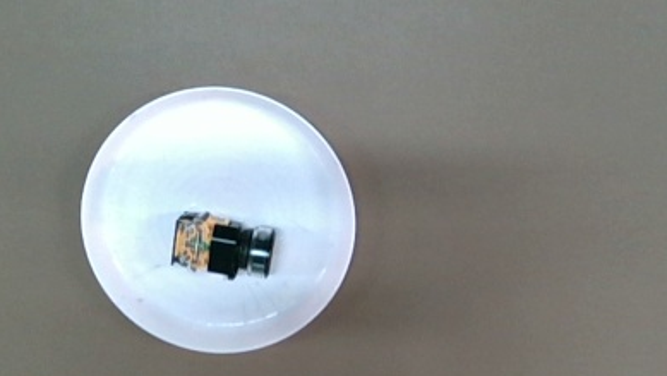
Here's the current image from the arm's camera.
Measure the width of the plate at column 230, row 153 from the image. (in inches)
roughly 7.3 inches
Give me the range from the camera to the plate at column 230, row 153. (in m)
roughly 0.453 meters
